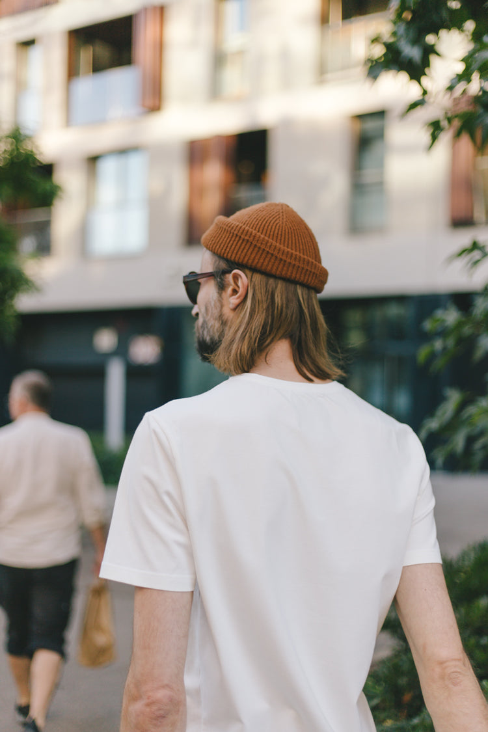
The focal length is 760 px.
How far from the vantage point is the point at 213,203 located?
598 inches

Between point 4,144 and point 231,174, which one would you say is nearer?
point 4,144

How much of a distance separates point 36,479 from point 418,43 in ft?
9.27

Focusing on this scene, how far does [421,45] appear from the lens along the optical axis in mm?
2539

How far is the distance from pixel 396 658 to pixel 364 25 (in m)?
12.9

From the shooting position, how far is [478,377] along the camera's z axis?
45.2 feet

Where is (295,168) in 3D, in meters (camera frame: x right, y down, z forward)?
(0.98, -3.75, 14.48)

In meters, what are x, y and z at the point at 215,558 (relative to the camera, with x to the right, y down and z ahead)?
(-0.05, 0.31, 1.21)

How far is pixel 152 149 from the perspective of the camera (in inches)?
623

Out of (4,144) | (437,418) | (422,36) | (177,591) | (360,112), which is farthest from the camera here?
(360,112)

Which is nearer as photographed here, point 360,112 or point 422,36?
point 422,36

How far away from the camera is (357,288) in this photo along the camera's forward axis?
46.3 ft

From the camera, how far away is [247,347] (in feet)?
4.53

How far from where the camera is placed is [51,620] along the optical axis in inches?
156

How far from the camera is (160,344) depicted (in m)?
15.9

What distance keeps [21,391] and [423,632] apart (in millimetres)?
3332

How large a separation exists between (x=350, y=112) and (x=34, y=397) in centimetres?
1127

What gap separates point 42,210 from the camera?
17.4m

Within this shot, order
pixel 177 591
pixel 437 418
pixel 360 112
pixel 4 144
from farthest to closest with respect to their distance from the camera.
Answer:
pixel 360 112, pixel 4 144, pixel 437 418, pixel 177 591

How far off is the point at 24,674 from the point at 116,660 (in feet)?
3.45

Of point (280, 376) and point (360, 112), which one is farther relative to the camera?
point (360, 112)

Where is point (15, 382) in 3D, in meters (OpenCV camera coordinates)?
(-1.33, 0.10, 4.44)

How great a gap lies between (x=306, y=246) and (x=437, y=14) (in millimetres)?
1470
